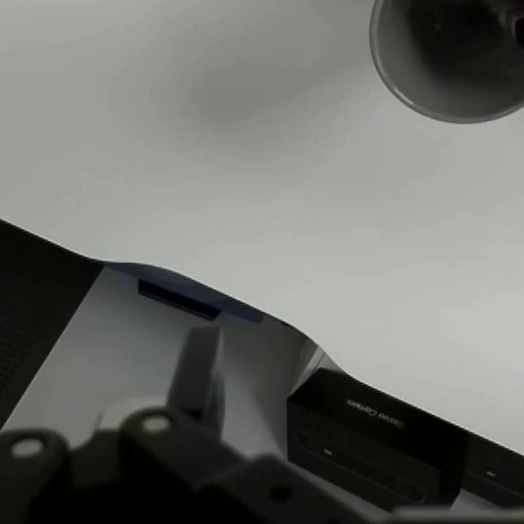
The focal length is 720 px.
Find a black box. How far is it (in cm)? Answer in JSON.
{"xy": [385, 450], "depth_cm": 81.7}
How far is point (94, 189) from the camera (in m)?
0.579
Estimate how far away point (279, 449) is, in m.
0.946
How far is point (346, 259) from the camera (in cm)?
57.2
